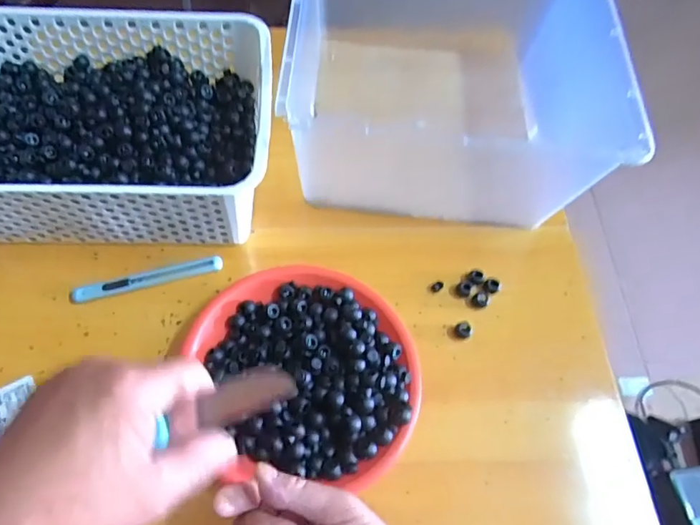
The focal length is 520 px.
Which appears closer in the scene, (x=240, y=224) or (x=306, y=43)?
(x=240, y=224)

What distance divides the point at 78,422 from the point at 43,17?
43.1 cm

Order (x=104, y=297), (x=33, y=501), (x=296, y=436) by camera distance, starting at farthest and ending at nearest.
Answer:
1. (x=104, y=297)
2. (x=296, y=436)
3. (x=33, y=501)

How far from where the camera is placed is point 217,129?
1.643ft

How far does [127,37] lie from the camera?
49.5 cm

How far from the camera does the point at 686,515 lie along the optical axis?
0.662 metres

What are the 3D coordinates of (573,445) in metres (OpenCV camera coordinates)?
(0.186, 0.154, 0.448)

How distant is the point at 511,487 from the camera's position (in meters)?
0.426

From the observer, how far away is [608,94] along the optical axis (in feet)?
1.591

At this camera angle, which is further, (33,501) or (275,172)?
(275,172)

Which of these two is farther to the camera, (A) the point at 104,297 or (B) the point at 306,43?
(B) the point at 306,43

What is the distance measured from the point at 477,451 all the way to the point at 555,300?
0.574 feet

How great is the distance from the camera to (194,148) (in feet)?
1.565

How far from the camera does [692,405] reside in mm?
759

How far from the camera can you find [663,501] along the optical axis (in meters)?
0.686

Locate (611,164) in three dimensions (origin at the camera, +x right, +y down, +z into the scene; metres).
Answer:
(0.219, -0.083, 0.452)

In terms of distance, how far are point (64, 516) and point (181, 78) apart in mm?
415

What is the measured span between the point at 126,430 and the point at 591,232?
44.70 inches

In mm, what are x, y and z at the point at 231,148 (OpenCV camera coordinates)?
(-117, -112, 503)

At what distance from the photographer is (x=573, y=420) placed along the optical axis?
17.99 inches

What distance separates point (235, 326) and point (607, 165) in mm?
348

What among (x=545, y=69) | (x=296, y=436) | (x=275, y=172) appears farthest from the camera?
(x=545, y=69)

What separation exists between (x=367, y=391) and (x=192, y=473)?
0.181 meters
